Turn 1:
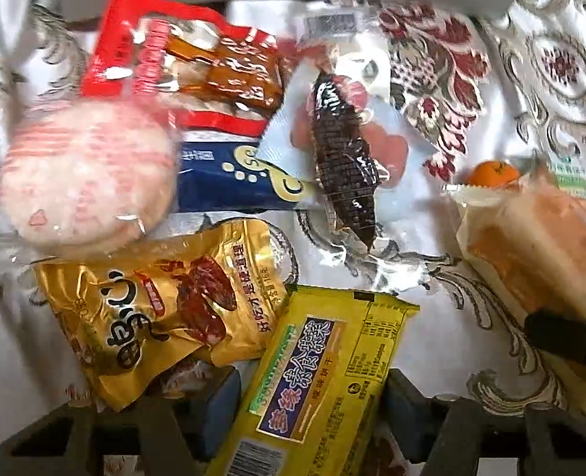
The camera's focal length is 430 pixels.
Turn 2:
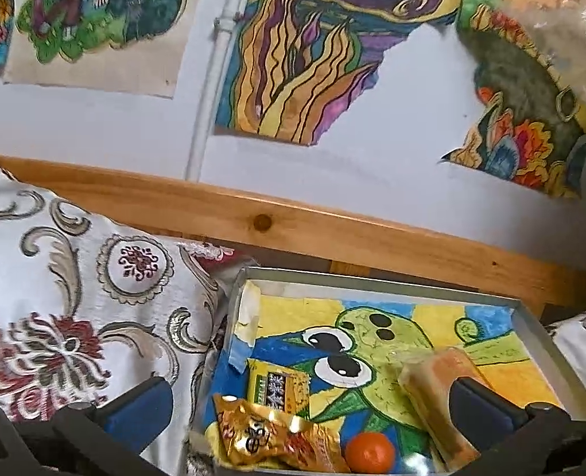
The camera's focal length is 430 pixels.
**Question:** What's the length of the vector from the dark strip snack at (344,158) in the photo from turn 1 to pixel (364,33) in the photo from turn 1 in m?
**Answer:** 0.089 meters or so.

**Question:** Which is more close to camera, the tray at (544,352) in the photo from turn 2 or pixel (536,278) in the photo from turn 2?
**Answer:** Looks like the tray at (544,352) in the photo from turn 2.

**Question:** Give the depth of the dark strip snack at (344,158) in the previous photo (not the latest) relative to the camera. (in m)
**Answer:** Close to 0.197 meters.

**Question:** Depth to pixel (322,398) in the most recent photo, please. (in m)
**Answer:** Somewhere near 0.352 meters.

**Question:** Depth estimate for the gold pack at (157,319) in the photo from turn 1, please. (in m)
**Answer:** About 0.155 meters.

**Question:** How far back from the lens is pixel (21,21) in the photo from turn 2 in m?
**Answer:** Approximately 0.446 meters.

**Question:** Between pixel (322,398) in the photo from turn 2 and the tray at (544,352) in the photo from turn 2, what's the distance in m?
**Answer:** About 0.272 meters apart.

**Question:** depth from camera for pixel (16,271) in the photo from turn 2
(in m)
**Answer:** Pixel (16,271) in the photo from turn 2 sits about 0.258 meters away.

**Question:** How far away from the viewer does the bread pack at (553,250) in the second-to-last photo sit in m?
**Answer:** 0.157 meters.

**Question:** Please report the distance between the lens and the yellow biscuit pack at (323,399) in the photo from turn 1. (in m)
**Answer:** Somewhere near 0.148 meters.

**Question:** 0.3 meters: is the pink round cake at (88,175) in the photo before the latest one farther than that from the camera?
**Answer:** nope

